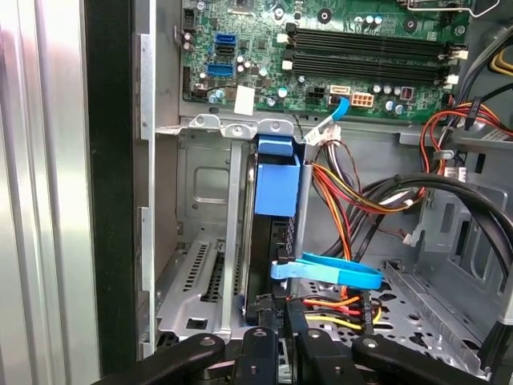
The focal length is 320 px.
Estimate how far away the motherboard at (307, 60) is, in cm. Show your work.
True size ≈ 23.9 cm
Edges: (182, 60), (459, 60)
Size in pixels = 459 - 182 = 277 px
Depth = focal length × true size / size in pixels = 320 × 23.9 / 277 = 27.6 cm
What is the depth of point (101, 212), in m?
0.145
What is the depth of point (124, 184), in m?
0.142
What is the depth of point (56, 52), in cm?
29.0
